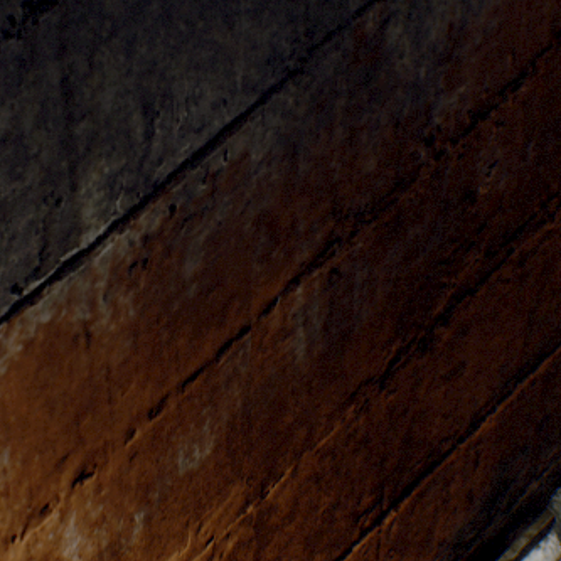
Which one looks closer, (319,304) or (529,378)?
(319,304)

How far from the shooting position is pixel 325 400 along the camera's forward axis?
1.00m

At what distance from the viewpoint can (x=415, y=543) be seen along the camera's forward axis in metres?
1.25

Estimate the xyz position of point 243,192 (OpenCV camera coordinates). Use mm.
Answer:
(-57, -130, 784)

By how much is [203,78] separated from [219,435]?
1.86ft

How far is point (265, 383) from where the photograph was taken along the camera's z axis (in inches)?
36.5

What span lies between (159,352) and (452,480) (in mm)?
720

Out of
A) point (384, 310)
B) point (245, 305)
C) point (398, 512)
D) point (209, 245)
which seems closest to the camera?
point (209, 245)

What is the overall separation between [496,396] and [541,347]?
0.13 meters

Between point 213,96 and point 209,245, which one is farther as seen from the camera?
point 209,245

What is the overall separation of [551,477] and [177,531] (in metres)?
0.87

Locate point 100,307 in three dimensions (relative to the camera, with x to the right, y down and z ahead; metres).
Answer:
(-0.26, 0.04, 0.74)

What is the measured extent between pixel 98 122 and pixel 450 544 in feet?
3.73

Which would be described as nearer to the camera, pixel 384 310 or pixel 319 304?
pixel 319 304

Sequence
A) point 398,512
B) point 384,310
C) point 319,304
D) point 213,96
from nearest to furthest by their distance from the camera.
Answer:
point 213,96 → point 319,304 → point 384,310 → point 398,512

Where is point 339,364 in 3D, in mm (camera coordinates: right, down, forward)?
(90, 136, 988)

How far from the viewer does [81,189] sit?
67 cm

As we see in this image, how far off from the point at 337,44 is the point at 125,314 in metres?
0.50

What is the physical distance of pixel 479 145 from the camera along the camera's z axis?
966 millimetres

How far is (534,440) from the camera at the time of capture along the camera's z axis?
4.32 ft

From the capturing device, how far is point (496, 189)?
1019 millimetres

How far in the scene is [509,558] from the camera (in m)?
1.39

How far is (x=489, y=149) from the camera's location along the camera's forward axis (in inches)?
38.6
